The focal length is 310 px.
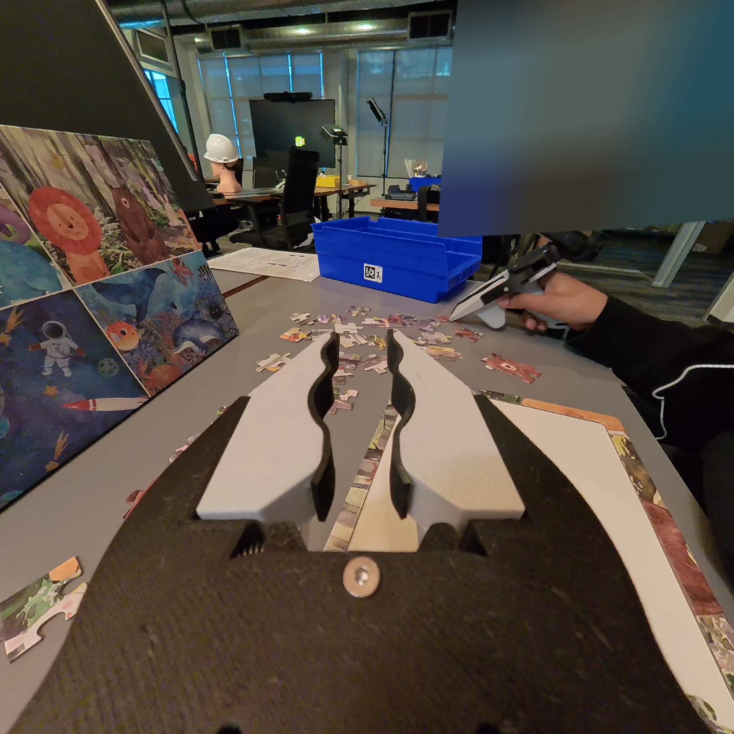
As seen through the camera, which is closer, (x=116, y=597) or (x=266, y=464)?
(x=116, y=597)

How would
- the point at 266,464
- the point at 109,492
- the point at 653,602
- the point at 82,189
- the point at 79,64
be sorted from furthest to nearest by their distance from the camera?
the point at 79,64, the point at 82,189, the point at 109,492, the point at 653,602, the point at 266,464

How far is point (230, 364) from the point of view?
0.354m

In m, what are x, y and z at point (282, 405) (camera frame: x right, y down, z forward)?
(-0.025, 0.011, 0.091)

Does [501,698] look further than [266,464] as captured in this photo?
No

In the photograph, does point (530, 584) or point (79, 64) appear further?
point (79, 64)

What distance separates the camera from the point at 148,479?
0.731ft

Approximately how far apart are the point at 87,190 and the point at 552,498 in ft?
1.252

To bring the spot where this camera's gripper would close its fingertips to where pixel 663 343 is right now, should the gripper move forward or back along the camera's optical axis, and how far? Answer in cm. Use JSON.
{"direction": "forward", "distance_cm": 17.6}

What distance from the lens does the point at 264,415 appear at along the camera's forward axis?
0.287ft

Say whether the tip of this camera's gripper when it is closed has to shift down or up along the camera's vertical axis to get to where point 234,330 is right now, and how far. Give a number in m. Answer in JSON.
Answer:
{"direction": "up", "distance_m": 0.033}

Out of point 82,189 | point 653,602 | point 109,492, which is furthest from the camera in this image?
point 82,189

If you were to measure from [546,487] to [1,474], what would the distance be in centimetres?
30.7

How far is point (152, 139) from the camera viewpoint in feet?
1.201

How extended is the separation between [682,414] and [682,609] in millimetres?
230

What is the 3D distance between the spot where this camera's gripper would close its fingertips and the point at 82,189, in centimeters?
29.2

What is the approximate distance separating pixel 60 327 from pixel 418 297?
0.469 metres

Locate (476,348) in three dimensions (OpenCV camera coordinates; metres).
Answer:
(0.146, -0.024, 0.409)

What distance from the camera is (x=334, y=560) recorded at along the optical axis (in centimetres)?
5.2

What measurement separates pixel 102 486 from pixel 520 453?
0.272 metres

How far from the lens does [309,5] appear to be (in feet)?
12.827

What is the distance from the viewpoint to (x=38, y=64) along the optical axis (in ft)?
0.882

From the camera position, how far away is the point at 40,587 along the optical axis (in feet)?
0.539

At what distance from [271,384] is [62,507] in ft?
0.709

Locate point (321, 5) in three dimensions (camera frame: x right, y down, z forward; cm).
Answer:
(-58.3, -460.7, 392.9)

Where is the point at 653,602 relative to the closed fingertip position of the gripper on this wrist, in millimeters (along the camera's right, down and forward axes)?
(157, 143, 16)

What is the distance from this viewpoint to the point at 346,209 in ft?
16.195
